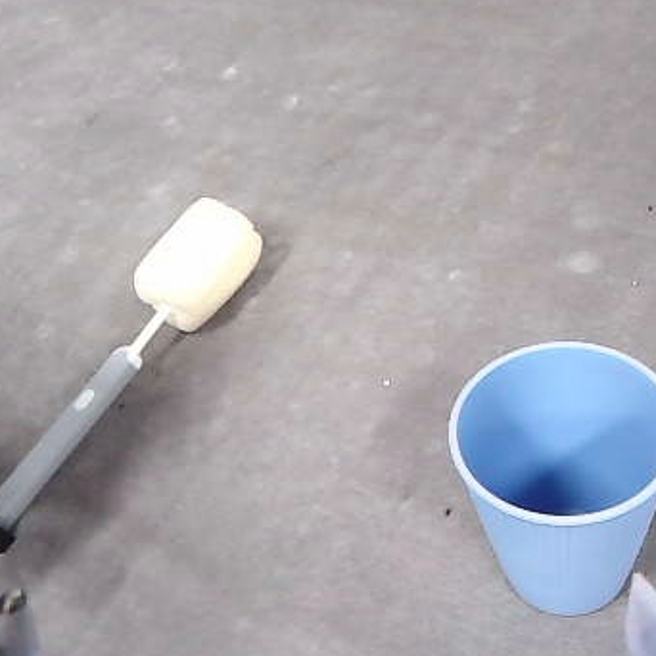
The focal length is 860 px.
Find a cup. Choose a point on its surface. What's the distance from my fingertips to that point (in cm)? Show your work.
Where the fingertips would meet: at (338, 615), depth ~ 13.4 cm
Cup: at (564, 430), depth ~ 36.8 cm
Ahead = object depth - fingertip depth = 36.8 - 13.4 = 23.4 cm
Right of the fingertips ~ 9.6 cm
Down from the fingertips ~ -3.3 cm
Distance = sqrt(ahead**2 + right**2 + down**2) = sqrt(23.4**2 + 9.6**2 + (-3.3)**2) = 25.5 cm
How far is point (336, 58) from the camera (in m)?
0.687
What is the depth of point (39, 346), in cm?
57.1
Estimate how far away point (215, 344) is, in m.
0.536
